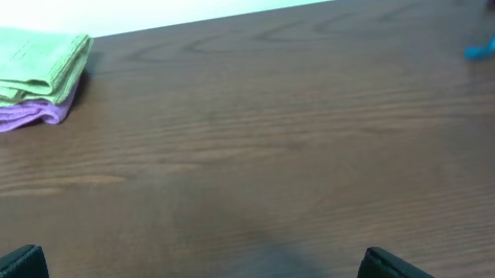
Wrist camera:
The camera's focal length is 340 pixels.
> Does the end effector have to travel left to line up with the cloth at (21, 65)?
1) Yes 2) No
1) Yes
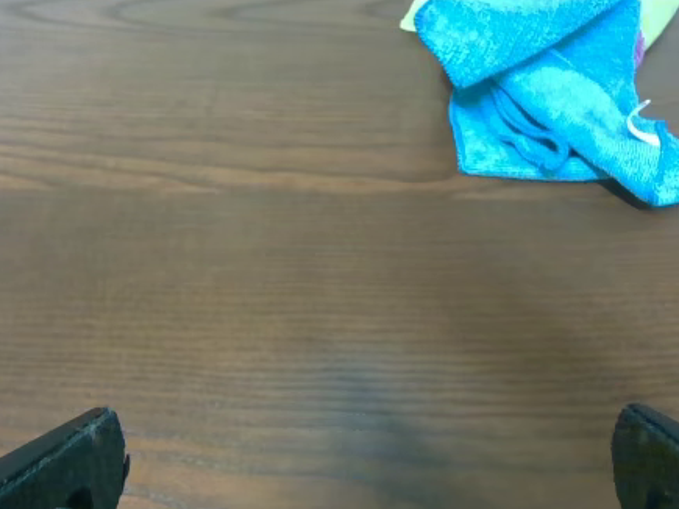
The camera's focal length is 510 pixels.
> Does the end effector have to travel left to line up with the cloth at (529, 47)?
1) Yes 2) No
2) No
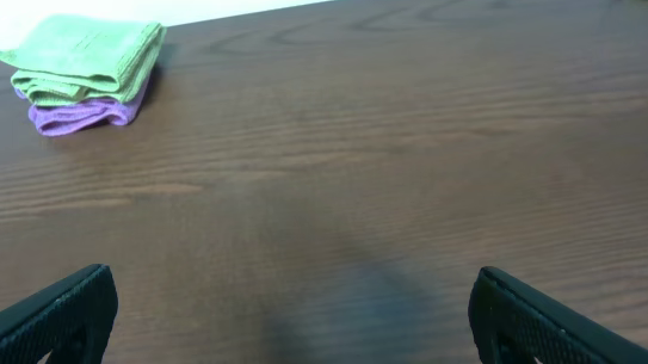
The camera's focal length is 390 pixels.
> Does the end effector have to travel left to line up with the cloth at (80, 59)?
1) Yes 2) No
1) Yes
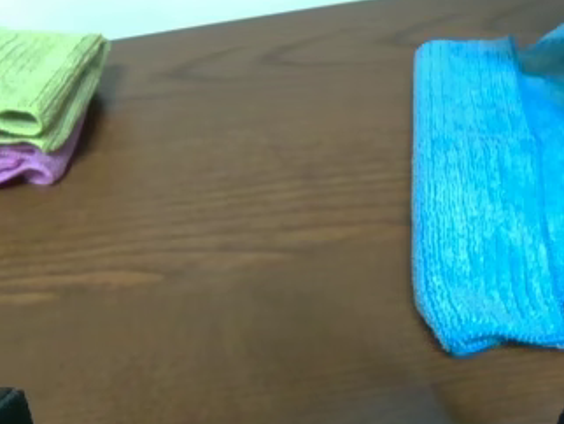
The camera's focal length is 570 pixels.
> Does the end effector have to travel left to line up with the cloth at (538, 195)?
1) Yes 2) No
2) No
